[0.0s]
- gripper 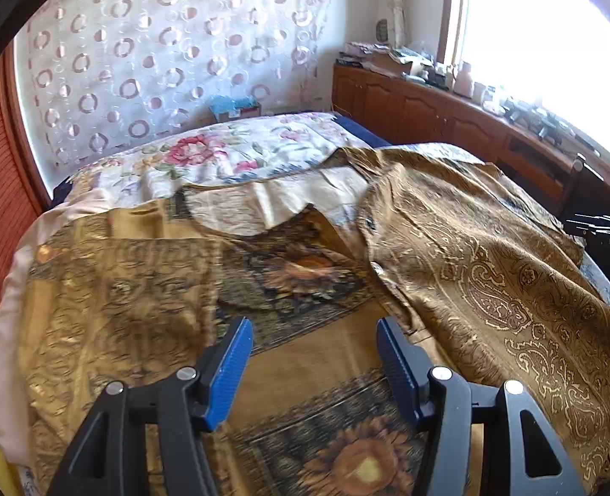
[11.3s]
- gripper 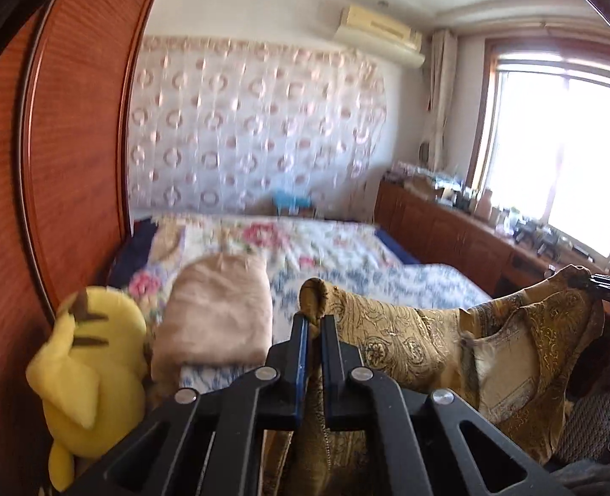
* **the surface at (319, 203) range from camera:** 2327 mm
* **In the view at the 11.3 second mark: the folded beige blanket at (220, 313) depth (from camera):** 371 mm
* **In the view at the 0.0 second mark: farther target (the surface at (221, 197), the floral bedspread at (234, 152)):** the floral bedspread at (234, 152)
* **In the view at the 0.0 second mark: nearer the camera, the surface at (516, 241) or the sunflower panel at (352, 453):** the sunflower panel at (352, 453)
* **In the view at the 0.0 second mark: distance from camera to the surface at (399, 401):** 72 mm
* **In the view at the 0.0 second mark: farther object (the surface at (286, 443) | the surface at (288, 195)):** the surface at (288, 195)
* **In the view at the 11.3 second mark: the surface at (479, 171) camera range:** 1772 mm
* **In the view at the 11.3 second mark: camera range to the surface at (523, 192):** 1418 mm
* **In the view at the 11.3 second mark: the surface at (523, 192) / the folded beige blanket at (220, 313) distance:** 2121 mm
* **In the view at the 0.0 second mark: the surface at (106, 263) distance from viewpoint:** 153 mm
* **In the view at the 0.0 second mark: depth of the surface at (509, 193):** 277 mm
